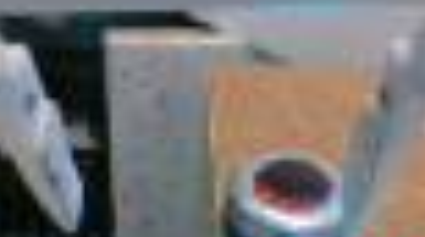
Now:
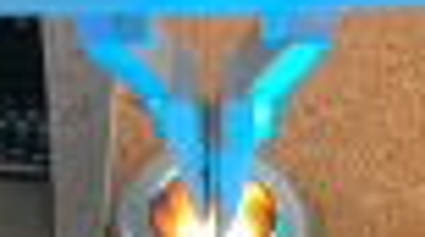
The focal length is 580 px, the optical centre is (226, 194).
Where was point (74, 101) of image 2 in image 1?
[138, 221]
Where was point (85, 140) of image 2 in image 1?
out of view
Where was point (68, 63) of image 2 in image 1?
[134, 188]
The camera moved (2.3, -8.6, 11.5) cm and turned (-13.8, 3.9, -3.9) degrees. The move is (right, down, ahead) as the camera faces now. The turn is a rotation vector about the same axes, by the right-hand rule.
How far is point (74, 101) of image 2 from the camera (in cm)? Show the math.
Match in image 1: (138, 221)
Lens distortion: small
Without the rotation = (138, 221) rotated by (13.8, -3.9, 3.9) degrees = (98, 72)
Shift in y = 72 - 101 = -29 px
Pixels from centre = 72 - 194 = -122 px
Depth = (focal length * move down - pixels from centre * move ahead) / shift = (580 * (-8.6) - (-122) * 11.5) / (-29) = (-4988 - (-1403)) / (-29) = -3585 / (-29) = 123.6 cm
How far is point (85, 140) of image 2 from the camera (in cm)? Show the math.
Match in image 1: out of view, so can't triangulate
Estimated depth ≈ 131.4 cm
